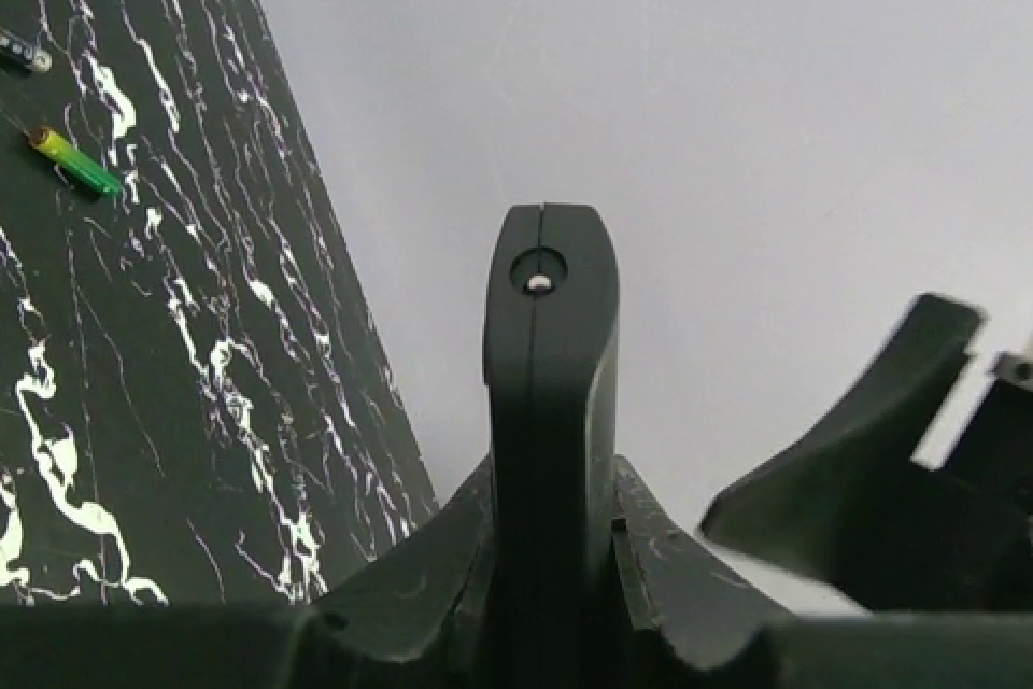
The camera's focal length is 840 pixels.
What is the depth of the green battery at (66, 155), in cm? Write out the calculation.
Real size: about 4.6 cm
Edge pixels: (32, 131), (120, 193)
Apparent size = sqrt((120 - 32)^2 + (193 - 131)^2) = 108 px
Distance = focal length * real size / apparent size = 840 * 4.6 / 108 = 35.8 cm
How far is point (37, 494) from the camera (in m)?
0.301
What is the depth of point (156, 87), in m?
0.463
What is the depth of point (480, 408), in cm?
79.1
